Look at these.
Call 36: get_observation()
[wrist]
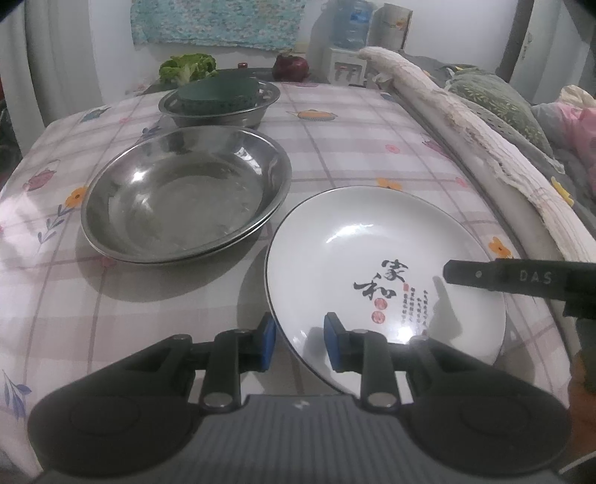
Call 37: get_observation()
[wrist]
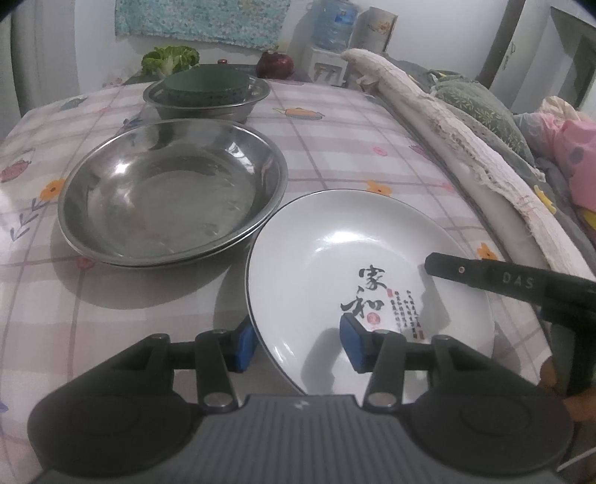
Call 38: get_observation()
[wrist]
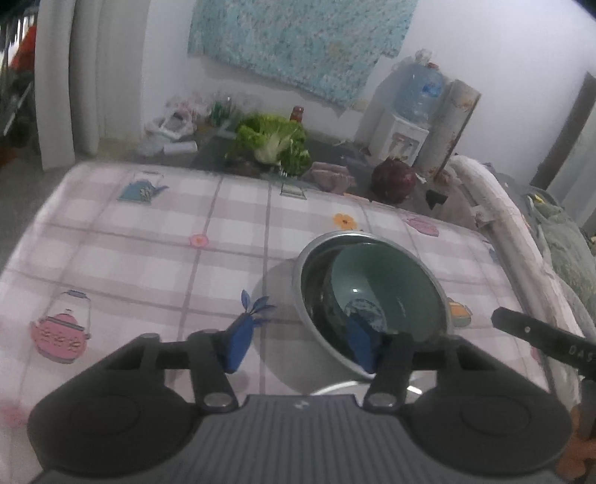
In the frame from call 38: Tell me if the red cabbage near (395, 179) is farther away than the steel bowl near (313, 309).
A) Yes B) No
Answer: A) Yes
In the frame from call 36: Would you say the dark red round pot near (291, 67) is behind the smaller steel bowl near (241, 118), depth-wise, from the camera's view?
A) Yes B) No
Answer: A) Yes
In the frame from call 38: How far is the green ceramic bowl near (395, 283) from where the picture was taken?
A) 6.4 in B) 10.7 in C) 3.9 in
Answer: B) 10.7 in
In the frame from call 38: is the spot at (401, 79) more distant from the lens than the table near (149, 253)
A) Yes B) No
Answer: A) Yes
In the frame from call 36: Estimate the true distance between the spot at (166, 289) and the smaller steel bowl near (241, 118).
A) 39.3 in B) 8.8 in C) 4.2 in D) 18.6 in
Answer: B) 8.8 in
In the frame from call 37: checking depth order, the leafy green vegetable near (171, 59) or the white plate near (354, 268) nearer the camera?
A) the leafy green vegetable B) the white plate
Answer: B) the white plate
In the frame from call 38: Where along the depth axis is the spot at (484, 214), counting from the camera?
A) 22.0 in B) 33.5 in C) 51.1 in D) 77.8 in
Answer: A) 22.0 in
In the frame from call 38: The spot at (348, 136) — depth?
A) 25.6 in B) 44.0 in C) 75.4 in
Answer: C) 75.4 in
